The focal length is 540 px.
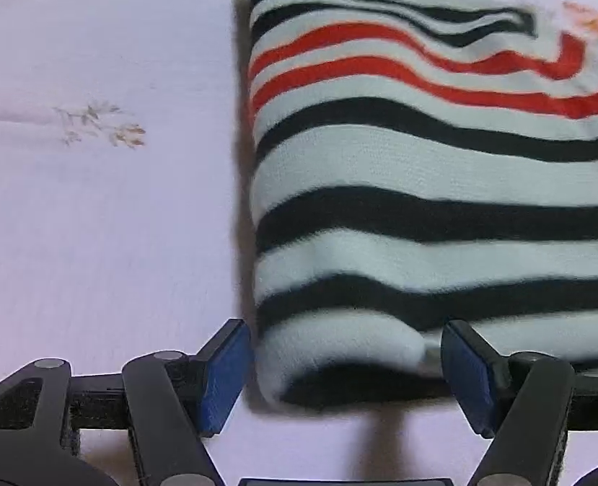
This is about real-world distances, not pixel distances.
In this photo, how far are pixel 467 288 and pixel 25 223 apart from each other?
0.192 metres

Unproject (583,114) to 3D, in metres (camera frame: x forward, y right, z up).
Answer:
(0.248, 0.148, 0.066)

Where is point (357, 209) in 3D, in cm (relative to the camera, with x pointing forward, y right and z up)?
(18.8, 2.0, 1.2)

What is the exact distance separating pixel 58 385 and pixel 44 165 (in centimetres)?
19.2

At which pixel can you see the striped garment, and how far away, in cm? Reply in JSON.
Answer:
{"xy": [455, 166], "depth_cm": 21.1}

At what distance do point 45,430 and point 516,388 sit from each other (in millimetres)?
87

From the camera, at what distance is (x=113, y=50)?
0.318 metres

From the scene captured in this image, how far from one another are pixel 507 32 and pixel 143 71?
0.221 m

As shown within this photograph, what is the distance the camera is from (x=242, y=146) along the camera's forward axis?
27.3 centimetres

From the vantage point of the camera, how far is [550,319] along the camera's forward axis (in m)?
0.178

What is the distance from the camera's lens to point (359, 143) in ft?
0.677

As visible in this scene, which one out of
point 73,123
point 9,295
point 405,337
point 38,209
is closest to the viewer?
point 405,337

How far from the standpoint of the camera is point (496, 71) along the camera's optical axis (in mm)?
268

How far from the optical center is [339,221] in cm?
18.5

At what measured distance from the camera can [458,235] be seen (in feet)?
0.626

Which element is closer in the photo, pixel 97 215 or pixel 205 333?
pixel 205 333

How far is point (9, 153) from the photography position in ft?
0.831

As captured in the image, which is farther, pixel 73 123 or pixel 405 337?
pixel 73 123
